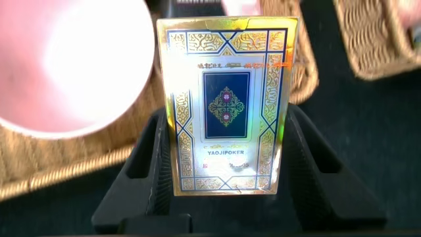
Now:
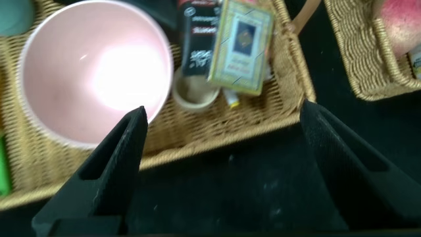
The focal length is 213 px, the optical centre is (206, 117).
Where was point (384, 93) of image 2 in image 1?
[384, 70]
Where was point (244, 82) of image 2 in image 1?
hidden
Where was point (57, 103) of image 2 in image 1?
[13, 85]
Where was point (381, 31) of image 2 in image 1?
[390, 0]
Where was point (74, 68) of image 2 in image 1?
[33, 43]
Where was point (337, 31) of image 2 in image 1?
[336, 2]
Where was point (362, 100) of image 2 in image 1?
[360, 79]
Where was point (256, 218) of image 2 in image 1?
[251, 206]
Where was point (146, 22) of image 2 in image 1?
out of view
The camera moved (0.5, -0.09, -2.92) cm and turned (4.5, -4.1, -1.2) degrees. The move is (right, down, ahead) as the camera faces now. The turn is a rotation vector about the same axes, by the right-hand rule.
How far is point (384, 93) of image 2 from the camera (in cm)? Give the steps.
In image 1: (384, 70)
Lens distortion: small
Without the rotation = (384, 70) rotated by (-4.5, 4.1, 1.2) degrees = (410, 89)
Parallax in x = 410 - 384 = 26 px
Pixels from centre = 410 - 206 = 204 px
Depth = (focal length * move right - pixels from centre * move ahead) / parallax = (213 * 0.5 - 204 * (-2.92)) / 26 = (106.5 - (-595.68)) / 26 = 702.18 / 26 = 27.0 cm
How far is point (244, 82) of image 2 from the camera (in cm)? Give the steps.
In image 1: hidden, so can't triangulate
Depth ~ 23.0 cm
